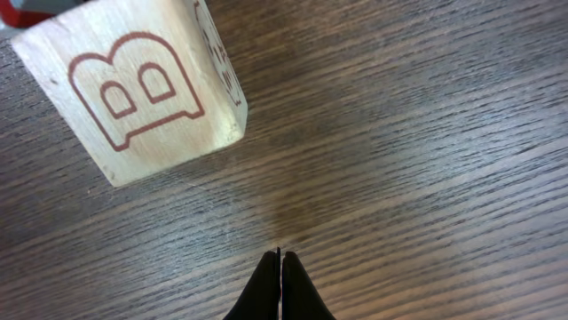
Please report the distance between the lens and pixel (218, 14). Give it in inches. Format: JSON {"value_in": 2.9}
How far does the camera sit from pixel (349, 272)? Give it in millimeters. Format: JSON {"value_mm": 112}
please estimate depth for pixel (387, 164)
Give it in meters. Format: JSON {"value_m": 0.093}
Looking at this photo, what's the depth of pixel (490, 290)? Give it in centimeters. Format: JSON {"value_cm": 12.2}
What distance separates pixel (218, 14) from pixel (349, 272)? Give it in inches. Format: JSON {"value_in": 3.9}
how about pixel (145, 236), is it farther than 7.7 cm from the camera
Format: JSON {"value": true}
